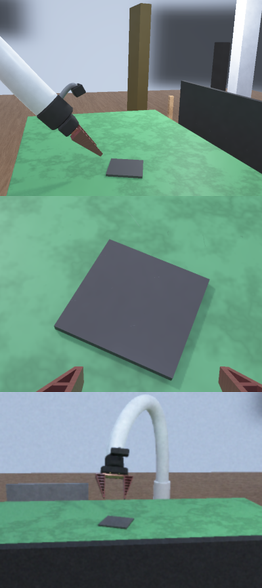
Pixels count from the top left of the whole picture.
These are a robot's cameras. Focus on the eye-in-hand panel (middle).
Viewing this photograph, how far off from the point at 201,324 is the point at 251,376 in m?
0.055

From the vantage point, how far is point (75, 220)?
0.285 meters

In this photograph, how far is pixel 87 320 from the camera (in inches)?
8.83

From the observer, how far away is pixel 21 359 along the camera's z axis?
0.691 feet

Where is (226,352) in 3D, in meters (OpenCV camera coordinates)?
(0.075, 0.046, 0.226)

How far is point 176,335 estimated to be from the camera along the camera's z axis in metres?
0.224

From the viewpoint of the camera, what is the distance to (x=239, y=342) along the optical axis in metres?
0.232

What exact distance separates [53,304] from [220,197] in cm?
21.0

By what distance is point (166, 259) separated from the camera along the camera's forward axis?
0.269m

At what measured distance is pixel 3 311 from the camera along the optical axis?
0.229 meters

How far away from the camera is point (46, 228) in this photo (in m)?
0.276

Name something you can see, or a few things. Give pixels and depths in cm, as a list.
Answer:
- tile (135, 308): 23.3 cm

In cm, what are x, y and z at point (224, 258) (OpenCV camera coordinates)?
(8.8, -3.3, 27.6)
